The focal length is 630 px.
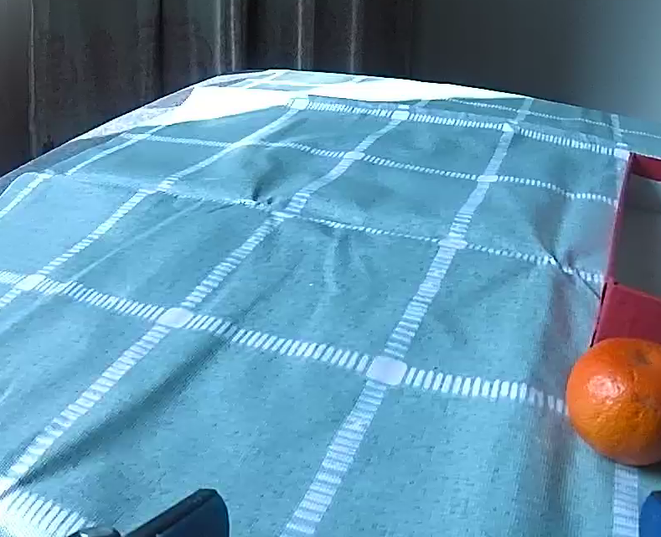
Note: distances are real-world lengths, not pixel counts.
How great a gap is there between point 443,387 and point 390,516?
0.199 ft

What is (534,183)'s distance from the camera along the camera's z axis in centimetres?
38.1

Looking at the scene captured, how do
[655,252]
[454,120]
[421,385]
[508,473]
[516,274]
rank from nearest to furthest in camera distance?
[508,473] → [421,385] → [516,274] → [655,252] → [454,120]

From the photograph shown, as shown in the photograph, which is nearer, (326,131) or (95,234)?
(95,234)

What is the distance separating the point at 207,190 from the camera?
36.4cm

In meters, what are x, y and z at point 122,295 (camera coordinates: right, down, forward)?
(-0.093, 0.010, 0.268)

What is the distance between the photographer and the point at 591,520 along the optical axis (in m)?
0.158

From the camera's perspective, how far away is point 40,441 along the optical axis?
186mm

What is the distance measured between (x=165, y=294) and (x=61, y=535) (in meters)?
0.130

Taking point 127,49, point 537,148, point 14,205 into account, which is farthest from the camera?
point 127,49

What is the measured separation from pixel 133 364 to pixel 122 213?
141mm

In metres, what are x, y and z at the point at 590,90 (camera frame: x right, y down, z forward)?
(0.490, -0.361, 1.111)

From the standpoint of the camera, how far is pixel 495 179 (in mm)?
383

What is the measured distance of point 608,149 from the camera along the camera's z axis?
1.477 ft

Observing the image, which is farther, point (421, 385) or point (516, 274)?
point (516, 274)

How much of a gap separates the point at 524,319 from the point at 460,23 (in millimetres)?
1123

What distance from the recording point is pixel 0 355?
8.96 inches

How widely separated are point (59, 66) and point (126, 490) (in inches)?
29.80

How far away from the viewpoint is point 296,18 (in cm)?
97.1

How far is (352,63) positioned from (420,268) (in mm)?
1003

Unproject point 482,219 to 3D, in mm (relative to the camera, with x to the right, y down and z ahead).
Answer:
(81, -27, 328)

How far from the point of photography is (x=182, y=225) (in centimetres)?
32.3

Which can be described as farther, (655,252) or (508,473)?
(655,252)
